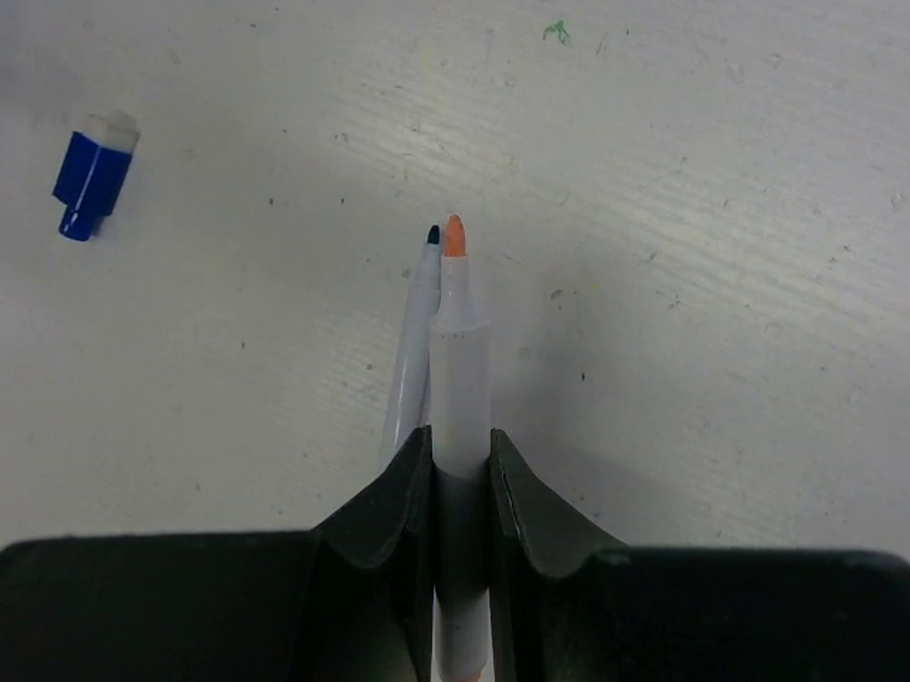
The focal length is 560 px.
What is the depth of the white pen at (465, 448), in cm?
12.0
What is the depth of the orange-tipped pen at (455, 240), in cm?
16.4
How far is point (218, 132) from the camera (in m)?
0.173
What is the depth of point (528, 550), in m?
0.071
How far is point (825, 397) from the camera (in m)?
0.143
